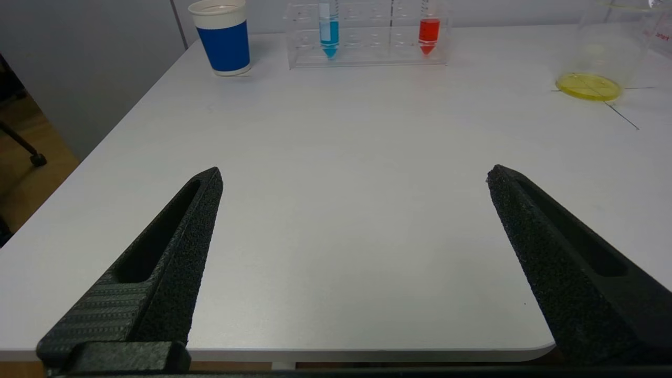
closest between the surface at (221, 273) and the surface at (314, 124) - the surface at (221, 273)
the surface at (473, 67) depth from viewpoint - 49.7 cm
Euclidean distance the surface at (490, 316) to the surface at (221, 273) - 19.1 cm
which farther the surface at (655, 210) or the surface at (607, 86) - the surface at (607, 86)
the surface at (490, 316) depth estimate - 22.0 cm
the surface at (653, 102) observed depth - 40.6 cm
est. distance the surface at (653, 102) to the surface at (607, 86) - 5.3 cm
